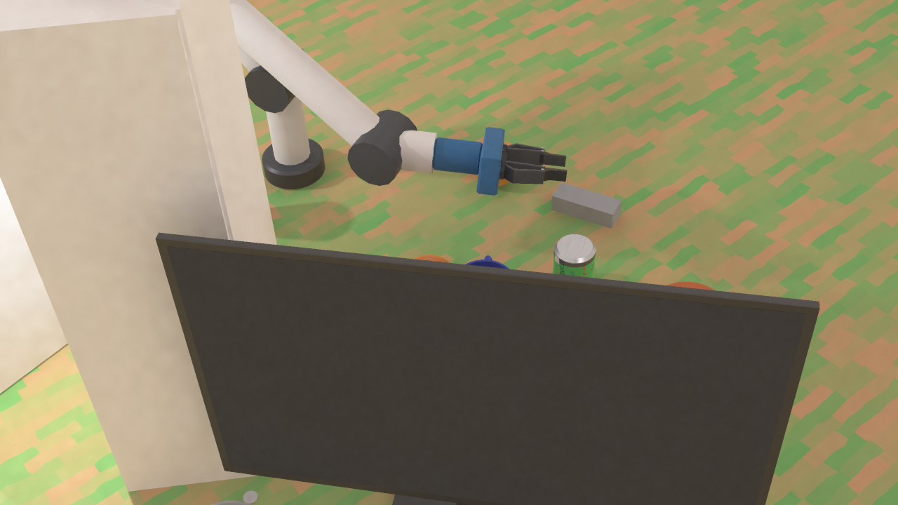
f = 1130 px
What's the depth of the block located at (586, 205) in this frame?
approximately 1.64 m

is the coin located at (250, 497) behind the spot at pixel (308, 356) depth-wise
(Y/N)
Y

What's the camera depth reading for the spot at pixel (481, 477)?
approximately 1.17 m

